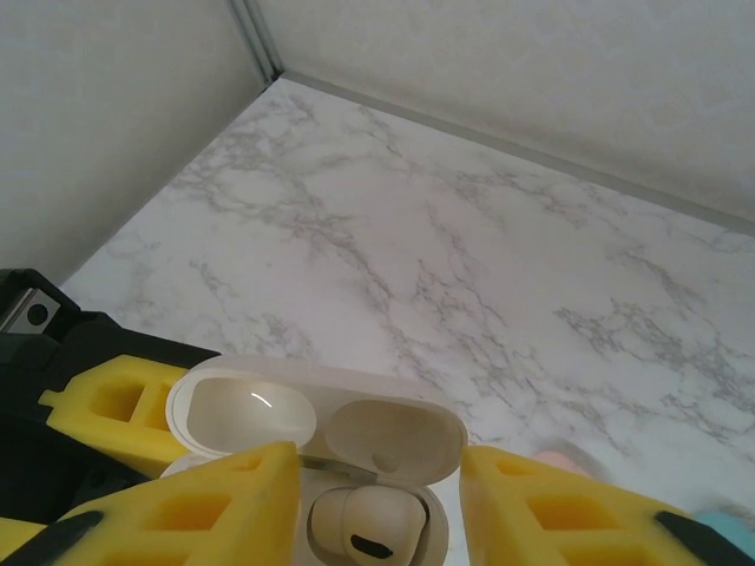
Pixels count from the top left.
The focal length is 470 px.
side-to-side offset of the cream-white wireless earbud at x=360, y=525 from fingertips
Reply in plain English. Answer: 0.004 meters to the left, more or less.
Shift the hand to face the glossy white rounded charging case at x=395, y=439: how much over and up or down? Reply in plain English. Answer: About 0.003 meters to the right and 0.003 meters up.
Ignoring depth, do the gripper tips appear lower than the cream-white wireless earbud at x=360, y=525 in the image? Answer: No.
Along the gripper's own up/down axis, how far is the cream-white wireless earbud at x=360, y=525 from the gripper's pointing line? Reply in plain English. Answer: A correction of 0.007 meters down.
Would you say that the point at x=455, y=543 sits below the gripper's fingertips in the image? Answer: Yes.
